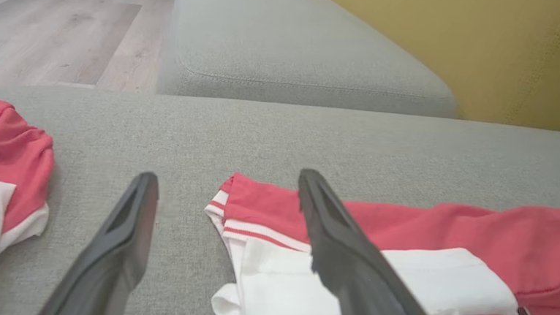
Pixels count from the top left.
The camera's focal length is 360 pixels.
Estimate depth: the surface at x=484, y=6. 74.4 centimetres
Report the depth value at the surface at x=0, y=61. 117.0 centimetres
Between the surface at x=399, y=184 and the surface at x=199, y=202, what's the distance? 17.4 centimetres
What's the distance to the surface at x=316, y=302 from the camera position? 18.6 centimetres
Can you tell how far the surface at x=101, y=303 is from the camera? 6.3 centimetres
